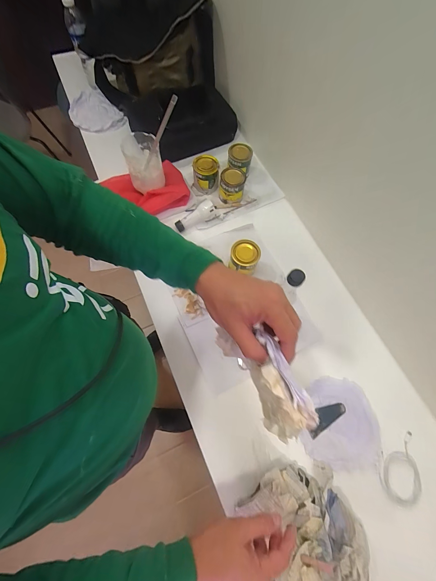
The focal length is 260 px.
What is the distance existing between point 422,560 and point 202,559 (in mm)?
463

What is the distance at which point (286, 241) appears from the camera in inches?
28.72

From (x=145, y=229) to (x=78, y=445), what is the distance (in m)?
0.258

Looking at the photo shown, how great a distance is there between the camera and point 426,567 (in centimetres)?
47.9

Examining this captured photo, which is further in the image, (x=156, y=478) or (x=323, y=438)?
(x=156, y=478)

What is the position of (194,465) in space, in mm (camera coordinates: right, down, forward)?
(-117, 861, 1268)

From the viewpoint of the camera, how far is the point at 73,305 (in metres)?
0.292

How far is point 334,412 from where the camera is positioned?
0.561m

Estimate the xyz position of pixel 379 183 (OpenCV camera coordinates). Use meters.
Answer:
(0.642, -0.423, 1.022)

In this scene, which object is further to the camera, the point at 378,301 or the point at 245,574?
the point at 378,301

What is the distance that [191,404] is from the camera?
57.1 cm

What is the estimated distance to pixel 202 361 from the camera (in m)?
0.600

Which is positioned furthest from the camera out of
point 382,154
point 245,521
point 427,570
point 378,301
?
point 378,301

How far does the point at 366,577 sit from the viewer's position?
1.472ft

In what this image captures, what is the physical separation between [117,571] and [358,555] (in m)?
0.420

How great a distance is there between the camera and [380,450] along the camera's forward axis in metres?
0.531

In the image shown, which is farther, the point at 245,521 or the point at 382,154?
the point at 382,154

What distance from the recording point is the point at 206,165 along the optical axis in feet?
2.348

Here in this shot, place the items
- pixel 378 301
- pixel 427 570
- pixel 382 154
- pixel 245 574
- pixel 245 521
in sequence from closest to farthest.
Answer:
pixel 245 574, pixel 245 521, pixel 427 570, pixel 382 154, pixel 378 301

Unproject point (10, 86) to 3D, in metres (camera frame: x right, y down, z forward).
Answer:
(-0.987, -0.970, 1.224)

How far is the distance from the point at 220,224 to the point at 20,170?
0.527m

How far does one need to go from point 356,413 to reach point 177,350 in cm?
41.9

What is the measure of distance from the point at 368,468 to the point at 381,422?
0.335 feet
